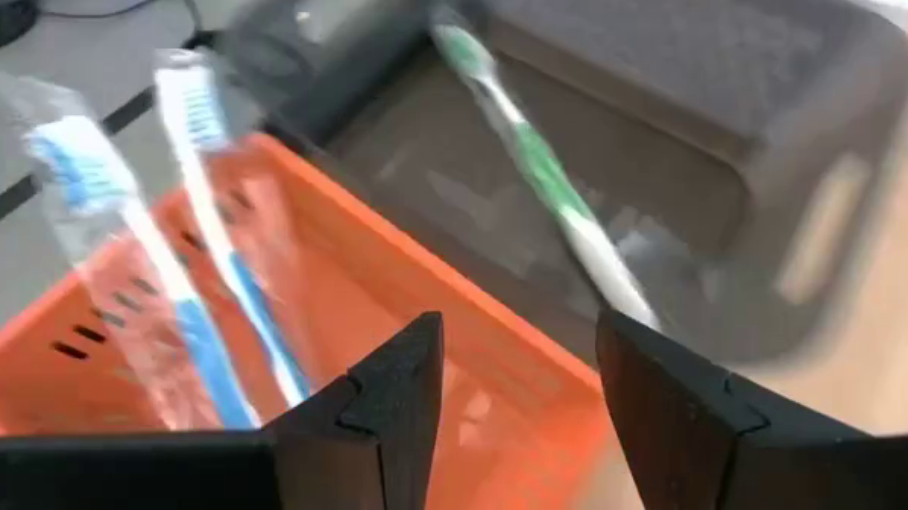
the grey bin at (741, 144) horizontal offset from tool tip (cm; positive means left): -11.4
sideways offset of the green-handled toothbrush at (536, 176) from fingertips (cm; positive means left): -1.7
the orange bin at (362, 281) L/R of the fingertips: left
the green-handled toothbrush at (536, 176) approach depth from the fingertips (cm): 11.3
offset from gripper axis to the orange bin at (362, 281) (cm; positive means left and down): 5.4, 2.7
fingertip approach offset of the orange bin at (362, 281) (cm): 8.4
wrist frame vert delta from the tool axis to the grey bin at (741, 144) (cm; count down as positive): -2.0
